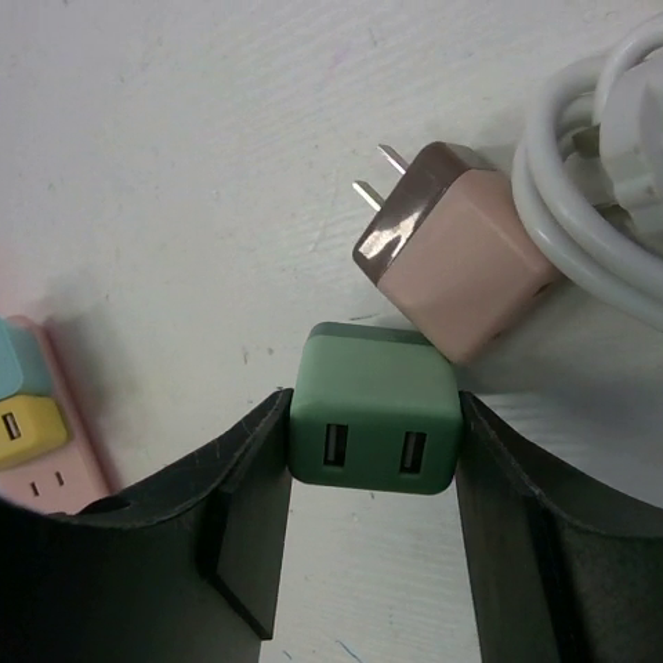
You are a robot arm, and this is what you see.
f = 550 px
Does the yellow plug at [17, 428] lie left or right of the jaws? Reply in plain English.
Going by the photo, left.
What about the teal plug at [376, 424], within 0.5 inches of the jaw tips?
no
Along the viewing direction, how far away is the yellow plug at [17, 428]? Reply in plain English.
About 9.6 inches.
